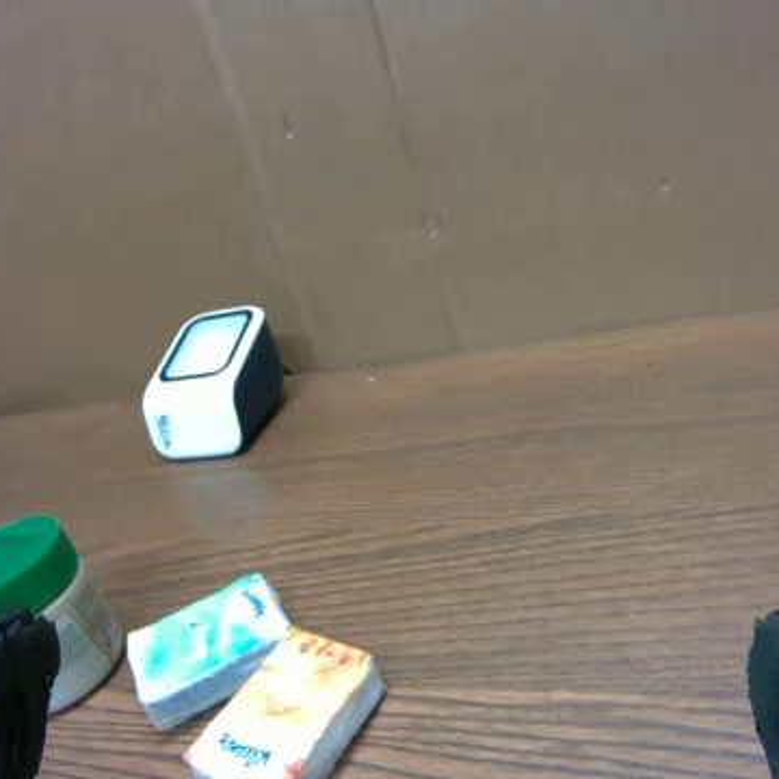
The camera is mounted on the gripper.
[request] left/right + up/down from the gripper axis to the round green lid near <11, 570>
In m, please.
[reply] 0.200 meters to the left / 0.153 meters down
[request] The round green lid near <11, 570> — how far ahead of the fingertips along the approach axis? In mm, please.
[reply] 200 millimeters
